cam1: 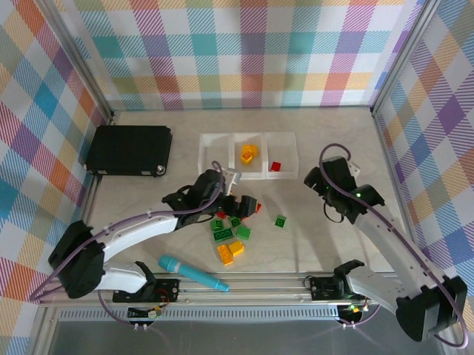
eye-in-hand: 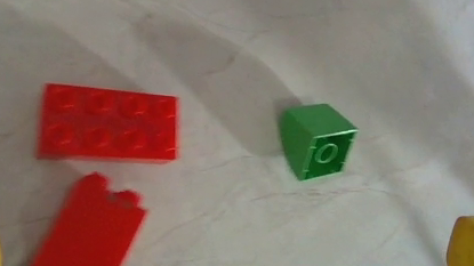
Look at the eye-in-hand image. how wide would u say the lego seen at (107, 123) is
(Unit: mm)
33
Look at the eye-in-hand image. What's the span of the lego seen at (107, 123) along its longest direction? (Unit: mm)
62
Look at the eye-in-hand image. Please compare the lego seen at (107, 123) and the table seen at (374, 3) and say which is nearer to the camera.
lego
